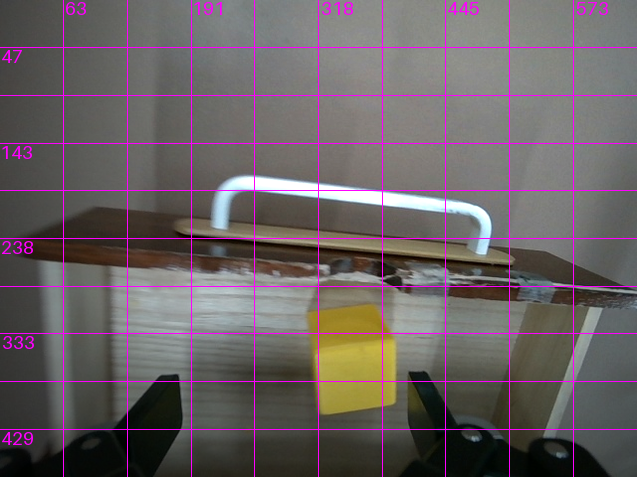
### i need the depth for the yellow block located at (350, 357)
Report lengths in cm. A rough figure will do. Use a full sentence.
From where the picture was taken, the yellow block located at (350, 357) is about 23 centimetres away.

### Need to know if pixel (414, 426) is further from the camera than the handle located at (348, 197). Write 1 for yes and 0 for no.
0

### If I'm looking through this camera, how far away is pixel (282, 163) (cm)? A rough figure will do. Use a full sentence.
The distance between the lens and pixel (282, 163) is 35 centimetres.

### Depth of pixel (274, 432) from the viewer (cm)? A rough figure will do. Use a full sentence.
The camera sees pixel (274, 432) at a depth of 30 centimetres.

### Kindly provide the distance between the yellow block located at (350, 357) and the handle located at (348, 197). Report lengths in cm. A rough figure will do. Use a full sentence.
The distance separating the yellow block located at (350, 357) and the handle located at (348, 197) is roughly 9 centimetres.

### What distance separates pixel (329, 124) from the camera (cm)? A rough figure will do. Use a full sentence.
From the look of it, pixel (329, 124) is 34 centimetres from the camera.

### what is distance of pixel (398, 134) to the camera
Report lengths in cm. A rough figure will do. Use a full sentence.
The distance between the lens and pixel (398, 134) is 36 centimetres.

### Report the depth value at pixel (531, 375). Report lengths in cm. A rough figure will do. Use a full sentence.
From where the picture was taken, pixel (531, 375) is about 28 centimetres away.

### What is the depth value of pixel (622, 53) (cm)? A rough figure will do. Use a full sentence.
Pixel (622, 53) sits 36 centimetres from the camera.

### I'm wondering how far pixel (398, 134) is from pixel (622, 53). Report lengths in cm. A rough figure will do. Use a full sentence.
Measured point to point, pixel (622, 53) and pixel (398, 134) are 22 centimetres apart.

